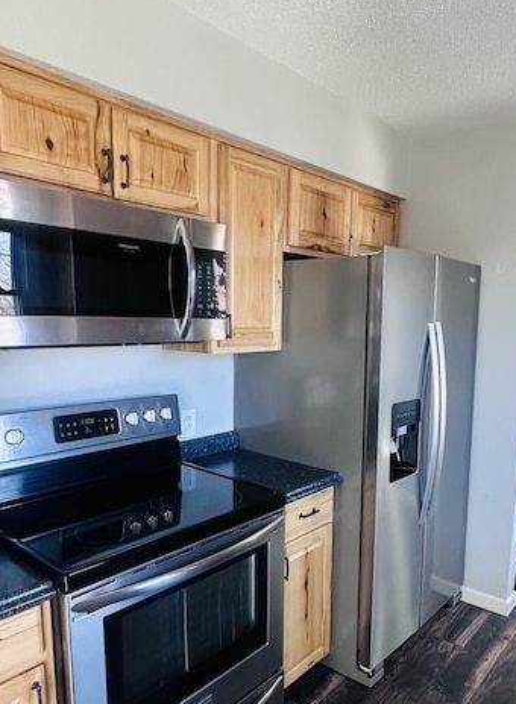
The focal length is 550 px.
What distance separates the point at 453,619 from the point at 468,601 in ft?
0.65

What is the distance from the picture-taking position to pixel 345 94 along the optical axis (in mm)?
2461

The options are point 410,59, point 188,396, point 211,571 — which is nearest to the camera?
point 211,571

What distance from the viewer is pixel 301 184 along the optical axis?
2.41 metres

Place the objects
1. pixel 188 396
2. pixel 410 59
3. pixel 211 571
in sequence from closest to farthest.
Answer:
pixel 211 571 → pixel 410 59 → pixel 188 396

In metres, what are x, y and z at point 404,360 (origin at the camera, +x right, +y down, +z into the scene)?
(0.61, 0.04, 2.17)

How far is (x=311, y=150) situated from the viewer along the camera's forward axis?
236 centimetres

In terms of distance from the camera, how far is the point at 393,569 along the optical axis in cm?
223

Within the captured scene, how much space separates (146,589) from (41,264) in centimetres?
92

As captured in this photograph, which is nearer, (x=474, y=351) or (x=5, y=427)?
(x=5, y=427)

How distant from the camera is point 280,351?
2.39 meters

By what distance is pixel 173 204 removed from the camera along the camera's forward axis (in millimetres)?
1967

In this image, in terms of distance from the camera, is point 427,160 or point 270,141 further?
point 427,160

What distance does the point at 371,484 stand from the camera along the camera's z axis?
6.97ft

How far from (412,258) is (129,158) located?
108 cm

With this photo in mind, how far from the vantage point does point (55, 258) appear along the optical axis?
5.35 ft

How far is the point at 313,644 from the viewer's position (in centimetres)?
219

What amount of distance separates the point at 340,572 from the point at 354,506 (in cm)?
33

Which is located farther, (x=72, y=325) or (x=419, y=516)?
(x=419, y=516)

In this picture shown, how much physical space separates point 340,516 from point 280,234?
120 cm

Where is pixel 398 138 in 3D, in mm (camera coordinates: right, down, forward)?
(749, -1094, 2862)

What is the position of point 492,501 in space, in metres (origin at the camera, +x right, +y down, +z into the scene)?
(1.24, 0.79, 2.65)

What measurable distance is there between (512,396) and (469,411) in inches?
8.8
